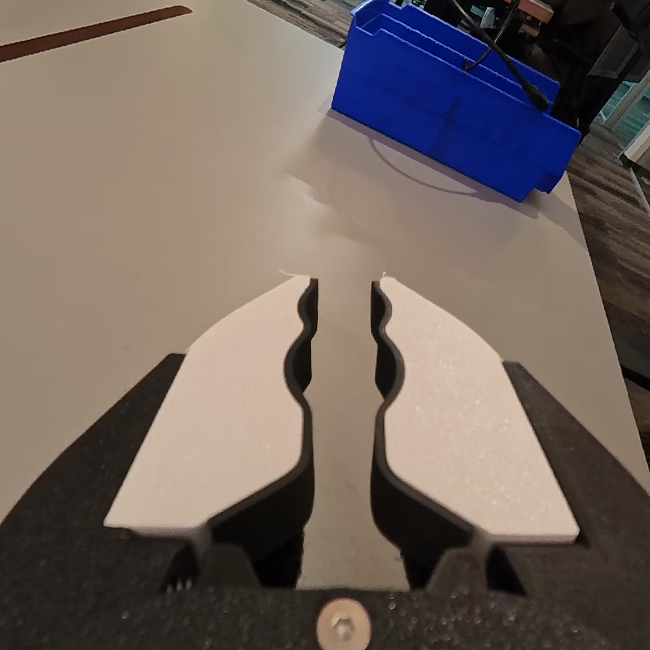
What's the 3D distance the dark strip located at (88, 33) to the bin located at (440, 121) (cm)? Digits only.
37.6
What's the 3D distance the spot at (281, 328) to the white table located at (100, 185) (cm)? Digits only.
27.9
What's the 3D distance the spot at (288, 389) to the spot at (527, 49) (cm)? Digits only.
201.3
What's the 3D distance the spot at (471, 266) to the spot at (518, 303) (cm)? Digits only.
5.4
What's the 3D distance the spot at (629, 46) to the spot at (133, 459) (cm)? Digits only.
199.4
